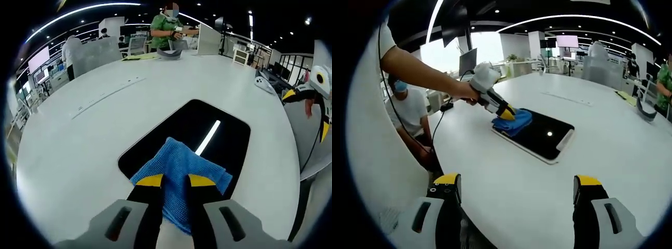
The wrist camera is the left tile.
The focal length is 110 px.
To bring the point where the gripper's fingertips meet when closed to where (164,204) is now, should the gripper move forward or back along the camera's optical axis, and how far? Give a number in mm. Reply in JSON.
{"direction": "back", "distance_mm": 29}

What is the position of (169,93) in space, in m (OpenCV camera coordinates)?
(-0.007, -0.094, 0.296)

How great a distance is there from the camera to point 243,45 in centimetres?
428.3

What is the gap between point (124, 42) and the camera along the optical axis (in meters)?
2.831

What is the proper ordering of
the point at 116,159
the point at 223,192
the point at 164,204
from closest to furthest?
the point at 164,204, the point at 223,192, the point at 116,159

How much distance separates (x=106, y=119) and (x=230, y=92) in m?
0.380

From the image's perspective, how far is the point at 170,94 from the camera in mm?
291

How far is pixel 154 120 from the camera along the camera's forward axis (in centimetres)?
21.8

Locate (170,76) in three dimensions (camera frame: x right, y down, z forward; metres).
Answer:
(-0.006, -0.195, 0.394)

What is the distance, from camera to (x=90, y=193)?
0.106m

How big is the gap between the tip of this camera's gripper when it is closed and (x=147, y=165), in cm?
2.7

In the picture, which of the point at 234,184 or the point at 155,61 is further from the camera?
the point at 155,61

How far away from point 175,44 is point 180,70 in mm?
1161

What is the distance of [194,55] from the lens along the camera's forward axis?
89.5 cm

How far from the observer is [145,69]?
18.41 inches

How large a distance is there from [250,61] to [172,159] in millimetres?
6860

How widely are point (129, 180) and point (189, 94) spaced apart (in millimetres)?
255

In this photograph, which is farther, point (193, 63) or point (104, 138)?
point (193, 63)

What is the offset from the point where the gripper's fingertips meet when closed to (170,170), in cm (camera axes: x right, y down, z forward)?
(0.1, 0.2, 0.1)

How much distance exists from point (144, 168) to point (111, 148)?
89 mm

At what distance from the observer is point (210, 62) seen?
709mm

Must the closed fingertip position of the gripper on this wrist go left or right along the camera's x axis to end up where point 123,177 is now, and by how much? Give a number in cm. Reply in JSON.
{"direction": "left", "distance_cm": 6.7}

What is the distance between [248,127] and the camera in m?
0.204

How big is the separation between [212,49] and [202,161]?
57.07 inches

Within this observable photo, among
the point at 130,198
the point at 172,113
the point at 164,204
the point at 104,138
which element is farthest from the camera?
the point at 172,113

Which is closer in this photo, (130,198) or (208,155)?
(130,198)

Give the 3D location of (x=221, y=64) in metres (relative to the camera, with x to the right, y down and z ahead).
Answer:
(0.401, -0.507, 0.714)
